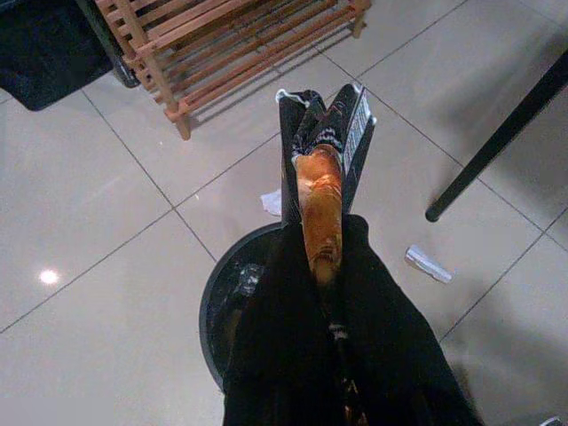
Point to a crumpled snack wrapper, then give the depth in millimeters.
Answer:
(320, 191), 80 millimeters

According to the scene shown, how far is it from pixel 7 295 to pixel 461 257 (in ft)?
3.039

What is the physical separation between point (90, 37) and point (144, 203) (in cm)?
42.2

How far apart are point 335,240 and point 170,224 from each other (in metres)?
0.749

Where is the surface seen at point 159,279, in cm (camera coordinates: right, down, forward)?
(-26.1, 14.2, 73.0)

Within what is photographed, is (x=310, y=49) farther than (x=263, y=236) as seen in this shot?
Yes

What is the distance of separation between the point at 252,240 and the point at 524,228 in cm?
59.0

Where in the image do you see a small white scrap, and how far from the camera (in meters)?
(429, 264), 0.700 meters

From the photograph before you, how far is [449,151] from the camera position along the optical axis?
81.1 centimetres

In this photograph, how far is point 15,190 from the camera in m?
0.818

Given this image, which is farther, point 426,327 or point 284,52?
point 284,52

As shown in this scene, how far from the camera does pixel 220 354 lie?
0.460m

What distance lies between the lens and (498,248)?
720mm

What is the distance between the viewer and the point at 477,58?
0.898 metres

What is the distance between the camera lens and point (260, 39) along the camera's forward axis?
0.910 metres

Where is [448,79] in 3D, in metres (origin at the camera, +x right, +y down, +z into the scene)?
(0.399, -0.321, 0.876)

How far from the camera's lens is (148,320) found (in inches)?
27.48

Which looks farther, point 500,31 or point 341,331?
point 500,31

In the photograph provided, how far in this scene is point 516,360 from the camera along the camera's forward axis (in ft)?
2.093
